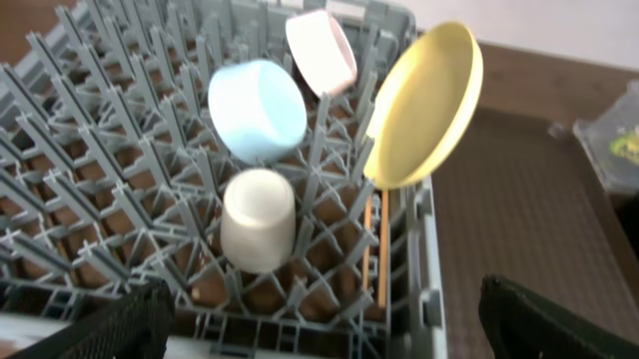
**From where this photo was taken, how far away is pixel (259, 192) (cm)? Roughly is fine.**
27

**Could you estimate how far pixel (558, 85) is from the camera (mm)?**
618

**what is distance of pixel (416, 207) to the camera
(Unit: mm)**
325

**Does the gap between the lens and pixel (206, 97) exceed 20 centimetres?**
yep

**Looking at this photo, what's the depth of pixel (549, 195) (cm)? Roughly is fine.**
46

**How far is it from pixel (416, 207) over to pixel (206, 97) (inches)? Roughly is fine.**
13

